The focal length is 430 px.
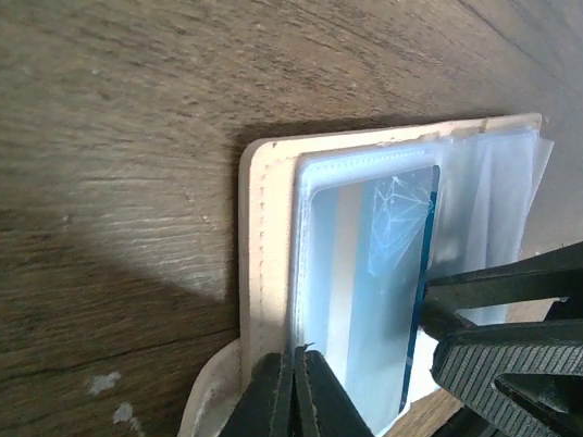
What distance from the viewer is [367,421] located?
13.2 cm

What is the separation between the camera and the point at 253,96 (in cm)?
7.8

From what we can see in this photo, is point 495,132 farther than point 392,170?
Yes

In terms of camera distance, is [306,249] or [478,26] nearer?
[306,249]

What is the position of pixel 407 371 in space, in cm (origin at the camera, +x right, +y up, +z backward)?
(3.9, -5.2, -14.4)

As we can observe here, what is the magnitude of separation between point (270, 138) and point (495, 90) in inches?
4.53

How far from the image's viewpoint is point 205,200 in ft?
0.248

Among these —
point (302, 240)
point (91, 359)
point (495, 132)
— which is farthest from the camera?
point (495, 132)

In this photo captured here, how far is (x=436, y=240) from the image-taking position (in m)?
0.139

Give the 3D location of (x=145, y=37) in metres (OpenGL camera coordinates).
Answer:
(-0.021, 0.026, -0.061)

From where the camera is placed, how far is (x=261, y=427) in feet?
0.196

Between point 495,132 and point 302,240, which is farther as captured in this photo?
point 495,132

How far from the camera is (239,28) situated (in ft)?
0.238

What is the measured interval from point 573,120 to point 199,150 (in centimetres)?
26.2

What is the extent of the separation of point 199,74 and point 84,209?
28 millimetres

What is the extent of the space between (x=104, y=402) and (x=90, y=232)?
0.030 m

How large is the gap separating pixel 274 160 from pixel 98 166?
0.103 ft

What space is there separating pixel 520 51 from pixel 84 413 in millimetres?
185

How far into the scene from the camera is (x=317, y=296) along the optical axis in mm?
97

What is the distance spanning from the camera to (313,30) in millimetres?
85

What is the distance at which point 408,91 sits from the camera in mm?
114

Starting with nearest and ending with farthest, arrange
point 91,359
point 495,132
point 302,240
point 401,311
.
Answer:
point 91,359
point 302,240
point 401,311
point 495,132

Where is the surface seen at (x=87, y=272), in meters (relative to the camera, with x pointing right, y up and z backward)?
(-0.031, -0.008, -0.063)
